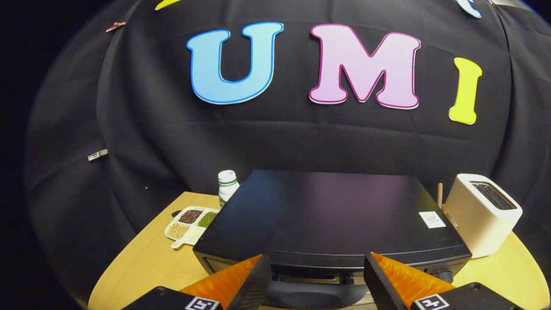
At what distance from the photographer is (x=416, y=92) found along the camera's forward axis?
1.620ft

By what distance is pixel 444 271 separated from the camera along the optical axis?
131 mm

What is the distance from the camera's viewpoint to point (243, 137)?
643mm

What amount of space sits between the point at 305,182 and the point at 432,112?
0.534 meters

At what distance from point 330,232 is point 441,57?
709 mm

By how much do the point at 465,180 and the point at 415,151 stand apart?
0.819 feet

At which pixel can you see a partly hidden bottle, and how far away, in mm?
[227,185], 505 mm

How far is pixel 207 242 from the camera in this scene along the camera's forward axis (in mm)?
208

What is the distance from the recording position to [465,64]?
400 millimetres

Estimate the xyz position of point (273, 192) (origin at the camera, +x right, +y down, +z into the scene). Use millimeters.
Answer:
(-4, 65, 309)

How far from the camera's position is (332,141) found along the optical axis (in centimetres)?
60.0

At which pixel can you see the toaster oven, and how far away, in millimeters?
(328, 213), 242 millimeters

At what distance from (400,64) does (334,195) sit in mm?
513

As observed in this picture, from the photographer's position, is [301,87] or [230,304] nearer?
[230,304]

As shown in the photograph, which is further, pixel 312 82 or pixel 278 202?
pixel 312 82

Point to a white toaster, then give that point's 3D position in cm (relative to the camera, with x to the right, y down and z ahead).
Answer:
[485, 213], at (41.0, 12.7, 22.2)

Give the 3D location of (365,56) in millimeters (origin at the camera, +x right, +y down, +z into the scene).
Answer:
(240, -340, 486)

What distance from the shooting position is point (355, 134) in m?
0.581

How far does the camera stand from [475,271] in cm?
19.5

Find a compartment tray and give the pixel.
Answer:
[190, 224]
